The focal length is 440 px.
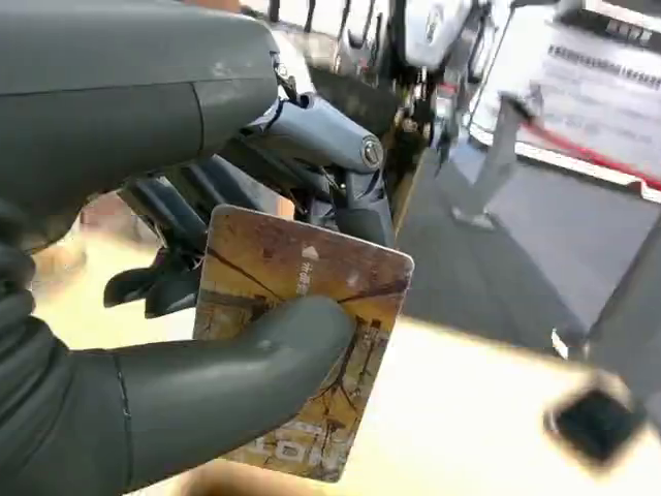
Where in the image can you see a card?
[354, 275]

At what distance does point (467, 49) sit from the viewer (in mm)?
2206

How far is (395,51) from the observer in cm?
217.4

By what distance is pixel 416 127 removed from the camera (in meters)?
2.374

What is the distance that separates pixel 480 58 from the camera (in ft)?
7.336

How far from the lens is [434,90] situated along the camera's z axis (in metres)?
2.286

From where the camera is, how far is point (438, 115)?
2.350m
